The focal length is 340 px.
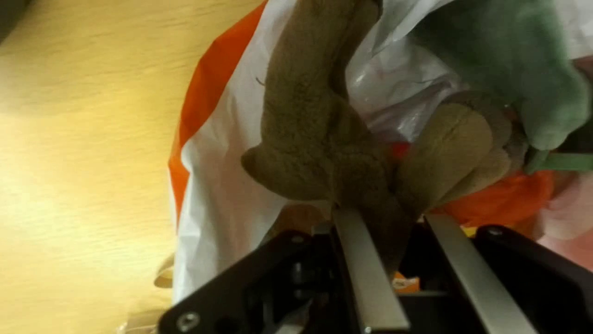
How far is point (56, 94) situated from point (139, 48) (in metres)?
0.078

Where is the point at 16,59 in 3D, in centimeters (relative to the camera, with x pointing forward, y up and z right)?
(25.0, 8.1, -20.6)

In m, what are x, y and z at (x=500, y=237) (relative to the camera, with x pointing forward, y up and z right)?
(0.119, -0.024, 0.071)

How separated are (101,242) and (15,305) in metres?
0.134

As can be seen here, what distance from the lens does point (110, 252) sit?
0.319m

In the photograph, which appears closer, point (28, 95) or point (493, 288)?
point (493, 288)

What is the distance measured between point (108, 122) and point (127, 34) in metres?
0.070

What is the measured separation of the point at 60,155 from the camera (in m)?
0.281

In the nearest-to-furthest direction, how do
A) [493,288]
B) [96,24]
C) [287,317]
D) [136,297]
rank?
[493,288], [287,317], [96,24], [136,297]

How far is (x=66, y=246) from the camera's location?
0.318 m

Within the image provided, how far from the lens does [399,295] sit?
0.305 feet

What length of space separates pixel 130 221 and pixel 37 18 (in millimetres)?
170

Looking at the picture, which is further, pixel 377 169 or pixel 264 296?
pixel 377 169

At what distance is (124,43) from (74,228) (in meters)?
0.176

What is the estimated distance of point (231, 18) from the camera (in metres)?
0.235

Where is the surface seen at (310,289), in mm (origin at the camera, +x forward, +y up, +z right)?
(120, -43, 4)

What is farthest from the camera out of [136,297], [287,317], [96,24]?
[136,297]

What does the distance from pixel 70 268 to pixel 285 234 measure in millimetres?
309

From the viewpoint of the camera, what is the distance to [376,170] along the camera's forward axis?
133 mm

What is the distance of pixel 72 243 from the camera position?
12.44 inches

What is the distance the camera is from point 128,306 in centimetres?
34.7

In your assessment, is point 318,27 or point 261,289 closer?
point 261,289

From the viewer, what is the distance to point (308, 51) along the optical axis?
128 millimetres
